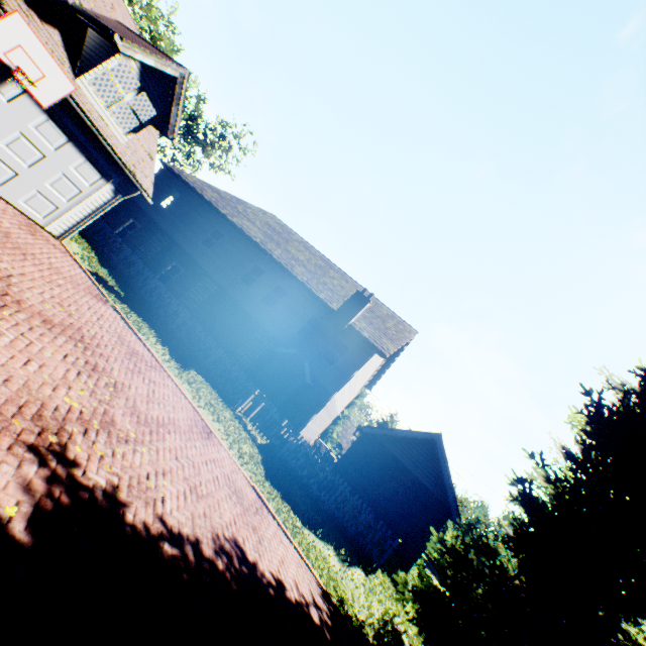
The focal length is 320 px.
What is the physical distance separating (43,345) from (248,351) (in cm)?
1279

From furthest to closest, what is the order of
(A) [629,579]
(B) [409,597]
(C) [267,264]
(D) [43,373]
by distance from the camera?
(C) [267,264] > (B) [409,597] > (A) [629,579] > (D) [43,373]

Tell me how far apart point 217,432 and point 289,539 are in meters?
3.59

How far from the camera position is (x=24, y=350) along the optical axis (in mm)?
4801

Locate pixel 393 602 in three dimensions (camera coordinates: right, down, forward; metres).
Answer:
(2.48, 9.86, 11.41)

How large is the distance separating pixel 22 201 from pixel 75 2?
618 centimetres

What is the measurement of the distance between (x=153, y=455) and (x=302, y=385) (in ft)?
38.2

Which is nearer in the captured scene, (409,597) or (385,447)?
(409,597)

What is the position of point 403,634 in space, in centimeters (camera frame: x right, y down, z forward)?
(260, 1010, 1048)

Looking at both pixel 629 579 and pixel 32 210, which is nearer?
pixel 629 579

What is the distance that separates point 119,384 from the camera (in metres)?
6.66

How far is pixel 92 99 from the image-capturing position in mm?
9898

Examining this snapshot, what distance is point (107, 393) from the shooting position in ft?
19.5

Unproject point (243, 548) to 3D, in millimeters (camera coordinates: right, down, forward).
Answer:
(-1488, 4237, 6066)

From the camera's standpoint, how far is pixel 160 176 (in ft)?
76.2

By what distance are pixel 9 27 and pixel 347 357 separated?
15.9 m

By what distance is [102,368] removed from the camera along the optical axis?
6.52 m

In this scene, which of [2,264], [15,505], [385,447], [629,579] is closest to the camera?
[15,505]

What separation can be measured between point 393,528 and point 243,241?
1779 centimetres

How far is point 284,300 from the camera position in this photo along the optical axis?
1906cm

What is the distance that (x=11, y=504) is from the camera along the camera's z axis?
9.60 ft

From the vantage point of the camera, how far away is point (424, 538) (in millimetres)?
14414
